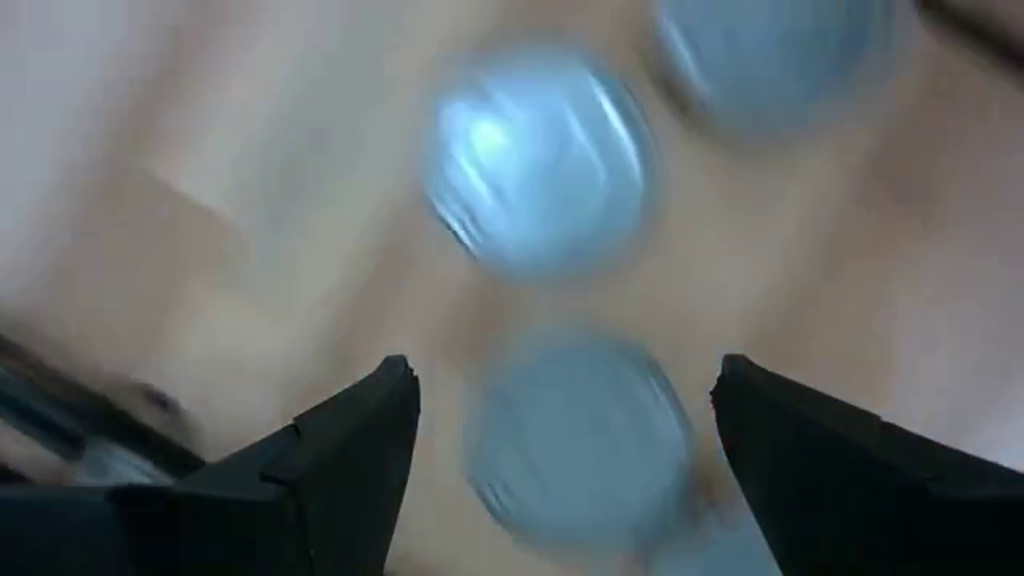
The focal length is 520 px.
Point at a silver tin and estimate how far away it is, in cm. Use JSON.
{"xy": [538, 146], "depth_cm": 23.2}
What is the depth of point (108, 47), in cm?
24.2
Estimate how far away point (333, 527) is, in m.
0.067
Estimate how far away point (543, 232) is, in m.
0.233
